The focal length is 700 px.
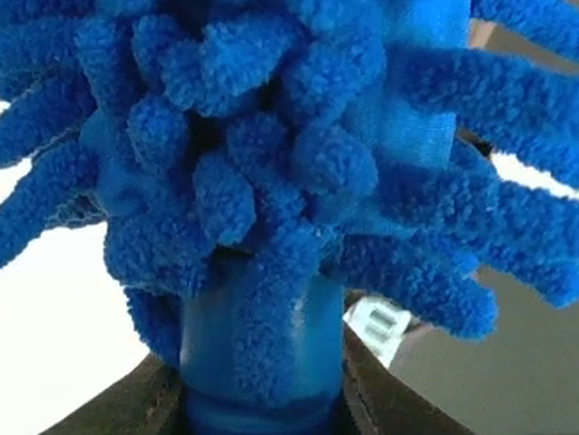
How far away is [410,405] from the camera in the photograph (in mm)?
95

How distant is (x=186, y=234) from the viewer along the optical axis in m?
0.090

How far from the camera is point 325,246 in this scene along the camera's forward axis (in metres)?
0.092

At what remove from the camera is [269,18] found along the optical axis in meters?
0.083

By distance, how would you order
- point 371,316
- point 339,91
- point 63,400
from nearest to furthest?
1. point 339,91
2. point 63,400
3. point 371,316

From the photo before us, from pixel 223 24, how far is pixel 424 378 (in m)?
0.409

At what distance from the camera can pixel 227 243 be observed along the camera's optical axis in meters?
0.087

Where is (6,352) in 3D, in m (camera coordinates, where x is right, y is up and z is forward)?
(-0.149, -0.071, 0.362)

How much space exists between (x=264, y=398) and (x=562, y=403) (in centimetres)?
45.9

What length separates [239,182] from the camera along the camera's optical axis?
3.39 inches

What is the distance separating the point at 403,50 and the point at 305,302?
0.035 meters

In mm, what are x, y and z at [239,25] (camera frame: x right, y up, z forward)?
(-6, 22, 81)

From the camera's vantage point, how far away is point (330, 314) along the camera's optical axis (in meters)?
0.099

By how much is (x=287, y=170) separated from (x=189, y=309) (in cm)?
2.7

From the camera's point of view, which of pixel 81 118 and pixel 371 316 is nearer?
pixel 81 118

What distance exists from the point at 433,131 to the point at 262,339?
0.116 feet

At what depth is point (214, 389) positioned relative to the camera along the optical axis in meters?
0.098

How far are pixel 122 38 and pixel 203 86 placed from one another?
0.015m

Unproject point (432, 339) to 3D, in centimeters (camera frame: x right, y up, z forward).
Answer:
(9.3, -8.0, 46.0)

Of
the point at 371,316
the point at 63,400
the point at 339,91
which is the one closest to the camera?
the point at 339,91

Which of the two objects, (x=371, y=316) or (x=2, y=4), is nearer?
(x=2, y=4)

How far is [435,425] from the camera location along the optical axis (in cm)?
8.7
